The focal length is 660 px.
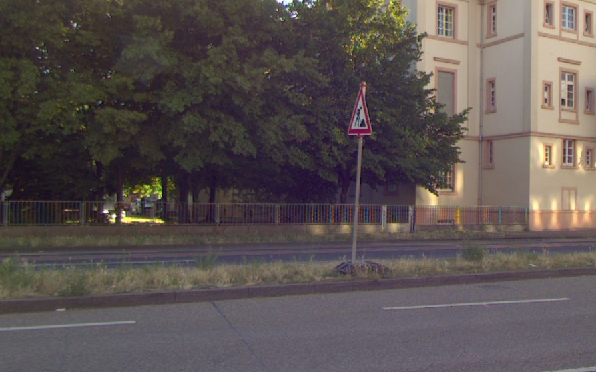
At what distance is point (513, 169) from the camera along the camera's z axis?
32682 millimetres

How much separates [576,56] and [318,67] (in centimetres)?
1481

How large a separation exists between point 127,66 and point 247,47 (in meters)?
4.63

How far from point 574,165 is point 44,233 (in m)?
25.3

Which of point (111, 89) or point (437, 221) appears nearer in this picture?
point (111, 89)

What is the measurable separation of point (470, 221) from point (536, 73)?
8.38 meters

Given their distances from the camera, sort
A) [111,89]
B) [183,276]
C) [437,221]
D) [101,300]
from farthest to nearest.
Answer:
1. [437,221]
2. [111,89]
3. [183,276]
4. [101,300]

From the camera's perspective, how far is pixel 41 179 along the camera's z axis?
26287 mm

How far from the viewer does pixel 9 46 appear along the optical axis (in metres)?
26.7

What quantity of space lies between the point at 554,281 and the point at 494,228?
1785cm

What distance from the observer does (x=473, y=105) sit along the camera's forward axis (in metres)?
35.3

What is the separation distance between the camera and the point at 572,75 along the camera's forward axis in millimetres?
33563

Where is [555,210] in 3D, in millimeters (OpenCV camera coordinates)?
(13369, 1219, 32797)

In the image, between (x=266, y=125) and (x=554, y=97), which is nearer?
(x=266, y=125)

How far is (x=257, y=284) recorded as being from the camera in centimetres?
931

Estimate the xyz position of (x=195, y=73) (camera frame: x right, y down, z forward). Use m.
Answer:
(-3.39, -3.66, 22.79)

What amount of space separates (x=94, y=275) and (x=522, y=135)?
27043mm

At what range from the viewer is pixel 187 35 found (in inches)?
1063

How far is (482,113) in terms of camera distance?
35.1 m

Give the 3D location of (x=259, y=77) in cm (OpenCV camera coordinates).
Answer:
(-126, -362, 2319)

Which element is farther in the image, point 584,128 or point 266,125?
point 584,128

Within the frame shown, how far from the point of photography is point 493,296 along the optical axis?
29.2 feet

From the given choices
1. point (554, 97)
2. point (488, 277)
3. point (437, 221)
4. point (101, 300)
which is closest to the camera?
point (101, 300)
